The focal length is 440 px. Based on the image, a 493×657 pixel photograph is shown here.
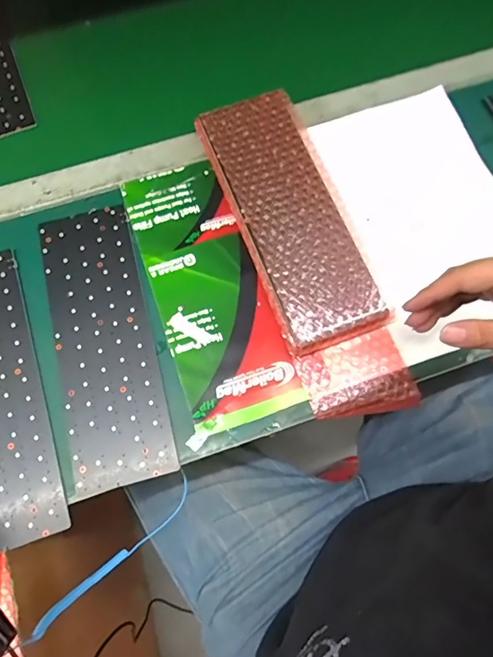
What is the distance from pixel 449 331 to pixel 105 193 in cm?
37.4

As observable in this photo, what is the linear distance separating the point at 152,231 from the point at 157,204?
32mm

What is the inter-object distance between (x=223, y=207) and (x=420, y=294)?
0.755 feet

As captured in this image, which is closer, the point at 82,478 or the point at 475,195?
the point at 82,478

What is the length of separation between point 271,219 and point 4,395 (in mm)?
307

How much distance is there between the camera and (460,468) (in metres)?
0.509

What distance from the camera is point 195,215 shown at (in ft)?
1.556

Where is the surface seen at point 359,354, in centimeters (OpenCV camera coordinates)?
(10.8, 2.5, 42.5)

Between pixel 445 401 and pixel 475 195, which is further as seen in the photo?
pixel 445 401

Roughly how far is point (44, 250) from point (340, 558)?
408mm

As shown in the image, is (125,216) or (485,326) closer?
(485,326)

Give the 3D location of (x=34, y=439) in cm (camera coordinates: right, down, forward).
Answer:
(-19.4, 10.2, 40.5)

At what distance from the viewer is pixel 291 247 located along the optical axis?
43.4 cm

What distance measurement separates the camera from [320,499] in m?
0.539

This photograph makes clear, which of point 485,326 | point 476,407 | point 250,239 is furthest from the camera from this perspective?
point 476,407

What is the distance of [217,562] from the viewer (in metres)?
0.510

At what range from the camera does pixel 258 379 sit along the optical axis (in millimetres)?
422

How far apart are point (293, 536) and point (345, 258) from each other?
0.316 m

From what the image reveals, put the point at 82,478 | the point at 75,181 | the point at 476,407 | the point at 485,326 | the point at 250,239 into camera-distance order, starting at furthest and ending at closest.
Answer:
the point at 476,407, the point at 75,181, the point at 250,239, the point at 82,478, the point at 485,326

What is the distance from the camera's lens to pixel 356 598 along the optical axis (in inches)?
11.42

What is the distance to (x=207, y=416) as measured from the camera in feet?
1.358

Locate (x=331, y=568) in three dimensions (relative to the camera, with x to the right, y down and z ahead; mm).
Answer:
(70, 199, 365)

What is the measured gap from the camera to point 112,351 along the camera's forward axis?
0.430 m
